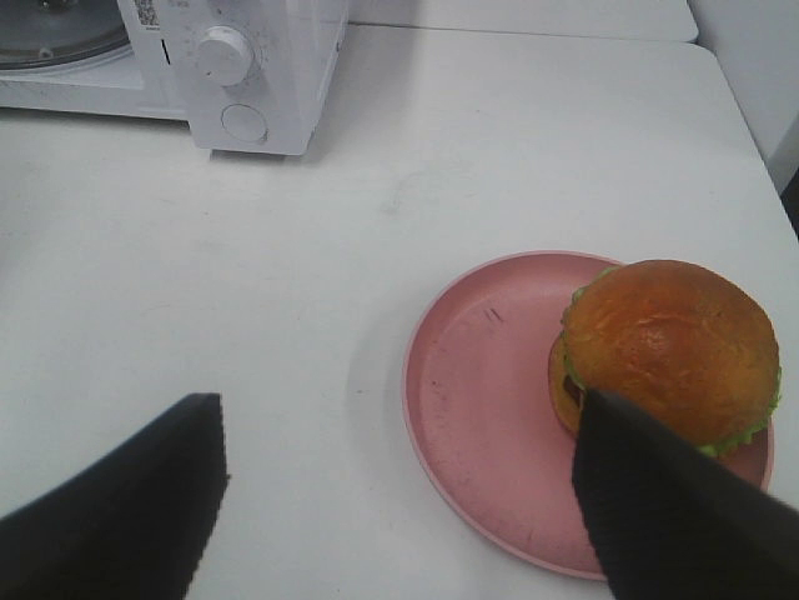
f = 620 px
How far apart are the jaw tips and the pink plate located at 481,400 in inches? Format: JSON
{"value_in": 11.0}

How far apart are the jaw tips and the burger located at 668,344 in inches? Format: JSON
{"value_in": 7.4}

